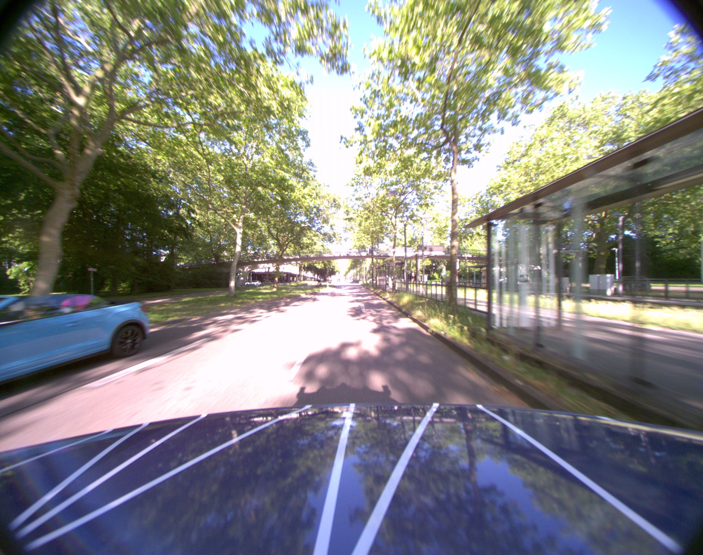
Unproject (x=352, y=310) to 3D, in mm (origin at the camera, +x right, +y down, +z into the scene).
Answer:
(-32, 1564, 12934)

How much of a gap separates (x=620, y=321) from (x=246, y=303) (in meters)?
18.2

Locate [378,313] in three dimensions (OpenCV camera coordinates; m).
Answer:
(1.21, 1.56, 11.51)

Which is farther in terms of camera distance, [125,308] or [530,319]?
[125,308]

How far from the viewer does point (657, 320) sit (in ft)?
27.4

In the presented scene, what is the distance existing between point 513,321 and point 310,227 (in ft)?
88.9

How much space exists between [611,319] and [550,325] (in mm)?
5684

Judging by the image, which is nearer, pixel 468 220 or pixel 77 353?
pixel 77 353

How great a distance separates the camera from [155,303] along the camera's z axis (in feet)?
53.4

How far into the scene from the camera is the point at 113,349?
16.3ft

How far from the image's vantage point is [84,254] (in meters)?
17.2

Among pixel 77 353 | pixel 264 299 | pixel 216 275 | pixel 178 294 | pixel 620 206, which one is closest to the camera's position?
pixel 620 206

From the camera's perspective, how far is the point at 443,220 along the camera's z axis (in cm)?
3177

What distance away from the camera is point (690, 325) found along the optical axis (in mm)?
6685

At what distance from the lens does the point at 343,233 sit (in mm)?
28737

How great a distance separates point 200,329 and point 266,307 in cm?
634

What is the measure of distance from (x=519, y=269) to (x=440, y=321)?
250cm

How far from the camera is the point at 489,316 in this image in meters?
4.88

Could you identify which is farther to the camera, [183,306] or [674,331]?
[183,306]

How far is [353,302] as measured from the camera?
16574mm

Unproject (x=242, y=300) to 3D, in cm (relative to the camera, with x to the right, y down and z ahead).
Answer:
(-789, 148, 1759)

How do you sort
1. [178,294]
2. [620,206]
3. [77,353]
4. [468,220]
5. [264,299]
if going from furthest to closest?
1. [468,220]
2. [178,294]
3. [264,299]
4. [77,353]
5. [620,206]

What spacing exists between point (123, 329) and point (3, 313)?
173 cm
